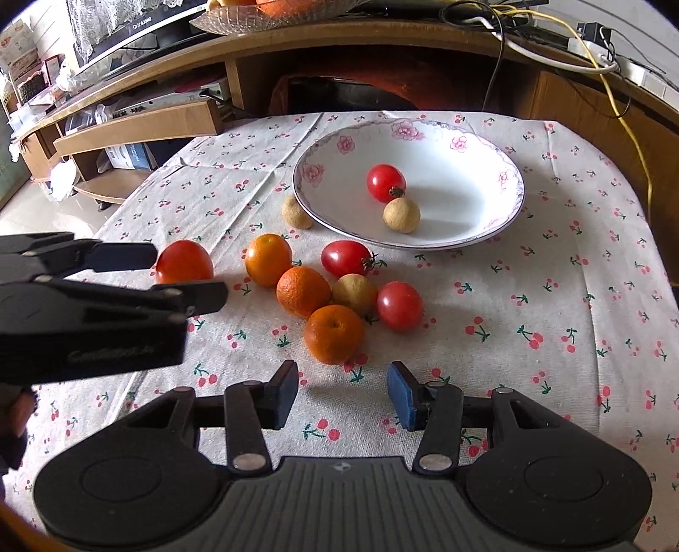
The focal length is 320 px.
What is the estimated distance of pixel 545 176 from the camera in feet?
0.86

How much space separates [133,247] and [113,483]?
0.17 meters

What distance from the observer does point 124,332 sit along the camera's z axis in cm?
8.7

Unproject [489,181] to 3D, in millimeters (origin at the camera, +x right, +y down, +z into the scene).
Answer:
(126, -97, 238)

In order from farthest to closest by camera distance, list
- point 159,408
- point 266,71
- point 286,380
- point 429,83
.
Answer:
point 266,71 > point 429,83 > point 286,380 > point 159,408

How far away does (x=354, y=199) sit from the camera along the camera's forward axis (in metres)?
0.25

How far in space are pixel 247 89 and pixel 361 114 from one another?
0.18 metres

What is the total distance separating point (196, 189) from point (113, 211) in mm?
776

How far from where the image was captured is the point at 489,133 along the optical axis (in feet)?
0.97

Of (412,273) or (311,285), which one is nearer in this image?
(311,285)

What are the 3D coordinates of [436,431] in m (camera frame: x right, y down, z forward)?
(0.023, 0.033, 0.069)

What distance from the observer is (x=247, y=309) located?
0.672 feet

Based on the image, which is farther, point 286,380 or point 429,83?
point 429,83

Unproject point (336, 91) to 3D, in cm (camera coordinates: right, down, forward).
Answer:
(-0.8, -31.6, 41.7)

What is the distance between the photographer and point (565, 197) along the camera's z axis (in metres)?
0.24

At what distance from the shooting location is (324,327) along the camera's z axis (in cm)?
16.5

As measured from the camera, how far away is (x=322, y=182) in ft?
0.83

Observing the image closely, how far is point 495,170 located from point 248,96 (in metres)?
0.37

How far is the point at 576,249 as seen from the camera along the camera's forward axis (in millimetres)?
204

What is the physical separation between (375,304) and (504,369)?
0.282 ft

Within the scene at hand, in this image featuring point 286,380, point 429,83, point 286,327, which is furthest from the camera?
point 429,83

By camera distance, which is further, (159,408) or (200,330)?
(200,330)

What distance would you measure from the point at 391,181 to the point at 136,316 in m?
0.19
